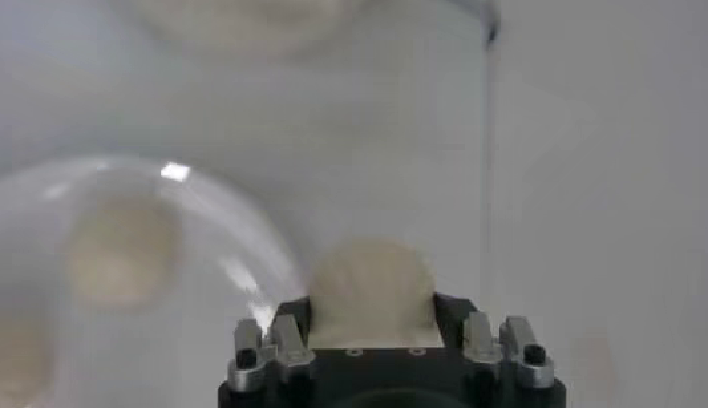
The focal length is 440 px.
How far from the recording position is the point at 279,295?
0.425 meters

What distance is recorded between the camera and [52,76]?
0.378 metres

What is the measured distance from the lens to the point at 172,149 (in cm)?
41.4

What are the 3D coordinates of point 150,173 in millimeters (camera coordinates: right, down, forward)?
(-185, -28, 401)

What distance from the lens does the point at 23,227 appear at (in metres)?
0.348

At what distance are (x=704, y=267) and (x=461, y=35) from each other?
14.42 inches

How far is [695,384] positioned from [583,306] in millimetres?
131

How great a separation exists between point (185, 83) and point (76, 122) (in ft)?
0.331

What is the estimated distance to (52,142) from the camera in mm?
373

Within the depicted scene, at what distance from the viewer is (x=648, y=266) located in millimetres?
419

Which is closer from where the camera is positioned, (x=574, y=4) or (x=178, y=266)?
(x=178, y=266)

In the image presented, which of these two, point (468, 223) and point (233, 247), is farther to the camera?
point (468, 223)

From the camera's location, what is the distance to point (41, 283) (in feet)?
1.160

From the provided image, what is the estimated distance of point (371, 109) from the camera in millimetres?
508

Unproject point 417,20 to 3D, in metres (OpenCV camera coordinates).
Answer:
(0.077, -0.220, 0.527)

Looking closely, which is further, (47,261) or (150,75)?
(150,75)

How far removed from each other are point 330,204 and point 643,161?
32.3cm
